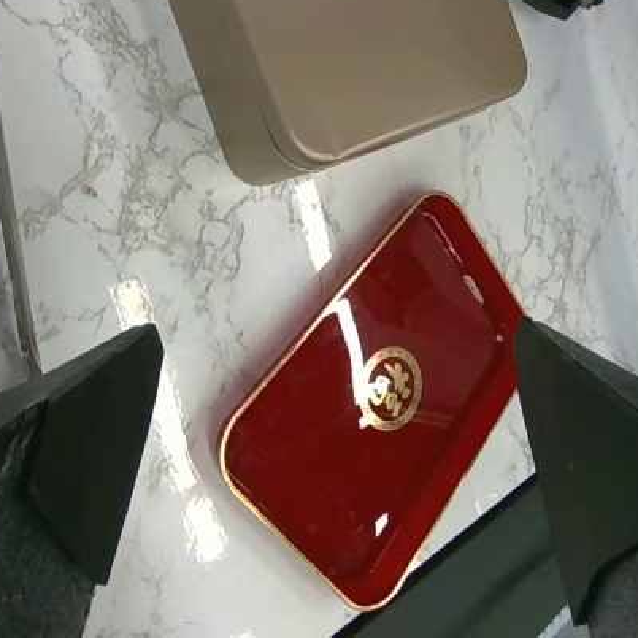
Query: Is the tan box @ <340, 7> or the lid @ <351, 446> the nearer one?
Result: the tan box
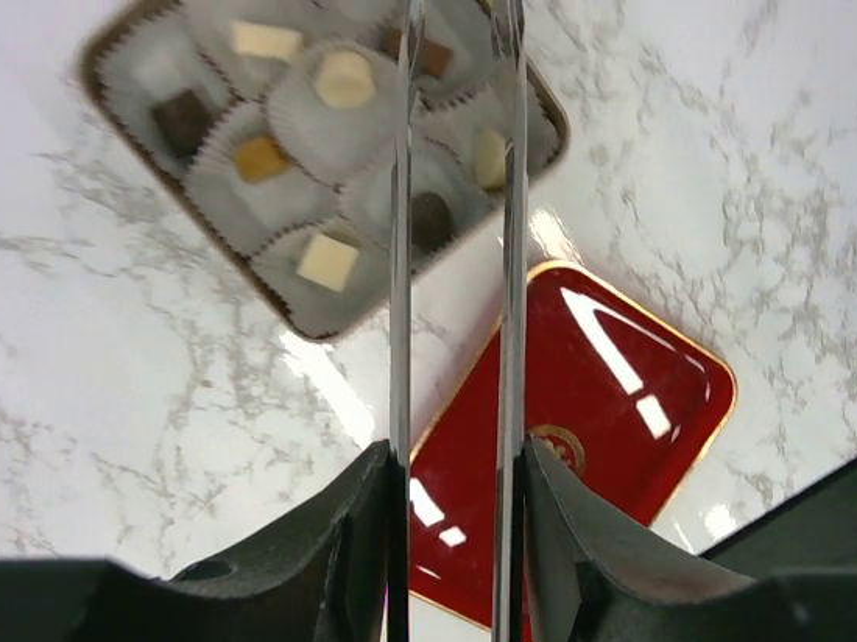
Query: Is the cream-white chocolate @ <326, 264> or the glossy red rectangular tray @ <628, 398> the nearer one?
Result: the cream-white chocolate
